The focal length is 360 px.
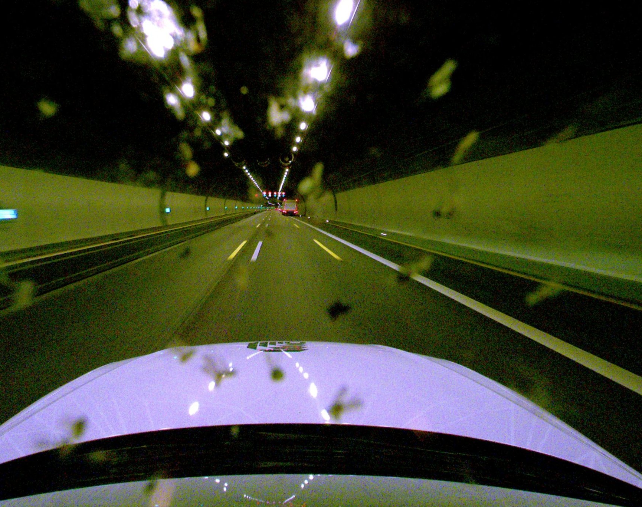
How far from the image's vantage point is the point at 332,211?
4429 cm

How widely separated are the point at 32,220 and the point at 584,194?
1785 cm

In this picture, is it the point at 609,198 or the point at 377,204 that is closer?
the point at 609,198

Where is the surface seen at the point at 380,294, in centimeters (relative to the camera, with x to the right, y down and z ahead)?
(96, 67, 658)

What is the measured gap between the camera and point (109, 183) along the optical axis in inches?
746

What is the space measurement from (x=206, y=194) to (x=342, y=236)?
3374 cm

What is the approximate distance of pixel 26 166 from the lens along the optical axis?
39.4 feet

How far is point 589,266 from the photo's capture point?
8.95 meters

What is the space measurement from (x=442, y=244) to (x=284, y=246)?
582 centimetres

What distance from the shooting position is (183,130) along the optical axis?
73.5ft

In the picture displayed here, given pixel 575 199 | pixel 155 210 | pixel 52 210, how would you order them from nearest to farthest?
1. pixel 575 199
2. pixel 52 210
3. pixel 155 210

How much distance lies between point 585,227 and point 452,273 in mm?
3264

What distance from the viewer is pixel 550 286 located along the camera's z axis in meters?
7.46

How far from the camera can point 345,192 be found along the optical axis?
35.1 m

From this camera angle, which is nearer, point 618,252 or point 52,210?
point 618,252

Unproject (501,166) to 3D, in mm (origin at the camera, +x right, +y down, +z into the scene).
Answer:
(5415, -2698, 11666)

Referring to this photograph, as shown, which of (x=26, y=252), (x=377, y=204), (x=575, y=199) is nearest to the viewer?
(x=575, y=199)

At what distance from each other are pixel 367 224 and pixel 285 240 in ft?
39.4

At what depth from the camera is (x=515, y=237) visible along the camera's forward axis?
37.4 ft

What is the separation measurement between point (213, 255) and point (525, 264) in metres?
8.48

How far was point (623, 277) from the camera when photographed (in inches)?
317

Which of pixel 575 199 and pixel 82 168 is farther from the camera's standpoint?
pixel 82 168

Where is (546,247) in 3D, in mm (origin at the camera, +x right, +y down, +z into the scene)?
(5647, -245, 10222)
